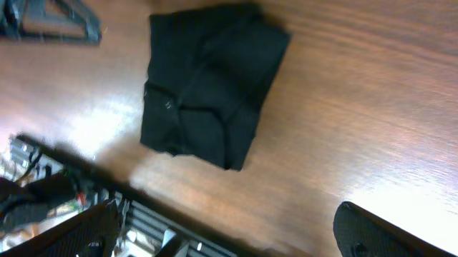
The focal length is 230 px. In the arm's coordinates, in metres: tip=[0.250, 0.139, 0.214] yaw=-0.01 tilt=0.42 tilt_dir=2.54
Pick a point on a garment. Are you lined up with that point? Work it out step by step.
Garment: pixel (218, 48)
Where the gripper would land: (288, 123)
Error right in the image: about -0.079 m
Error up in the image: about 0.090 m
Image right, in the arm's axes = (cos(yaw), sin(yaw)) = (cos(-0.01), sin(-0.01)) = (1.000, -0.010)
Image up, in the arm's axes = (-sin(yaw), cos(yaw)) = (0.010, 1.000)
Move = error right * image right + error up * image up = -0.079 * (1.000, -0.010) + 0.090 * (0.010, 1.000) = (-0.078, 0.091) m
New position = tip + move = (0.250, 0.139) + (-0.078, 0.091) = (0.172, 0.230) m
Length of the move = sqrt((-0.078)^2 + 0.091^2) = 0.120 m
Lined up (within 0.02 m)? 0.120 >= 0.02, so no
